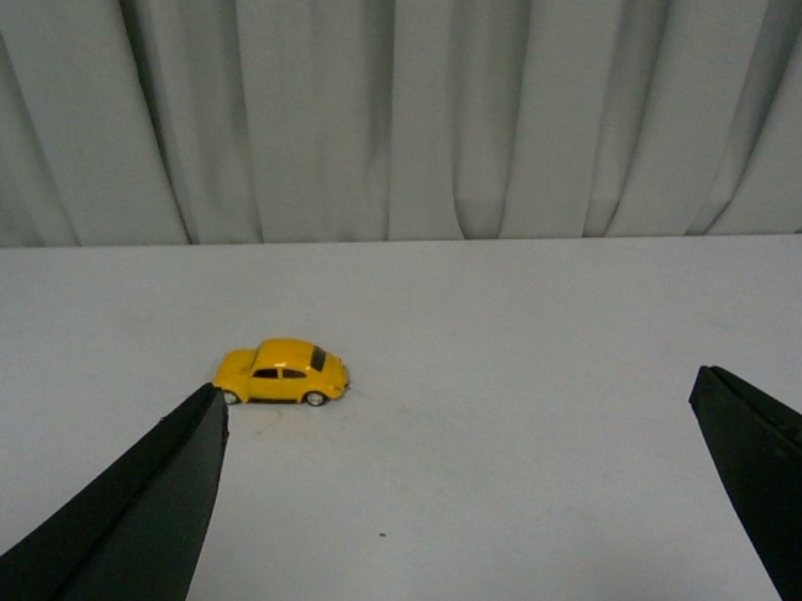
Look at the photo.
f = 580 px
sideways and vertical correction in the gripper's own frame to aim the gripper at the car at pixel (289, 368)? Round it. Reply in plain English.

The sideways and vertical offset from the gripper's axis to the car at pixel (289, 368) is 8cm left and 20cm down.

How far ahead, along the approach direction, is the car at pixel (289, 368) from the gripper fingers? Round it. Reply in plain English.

Along the tool axis, the car at pixel (289, 368) sits beyond the tool tip by 24cm.

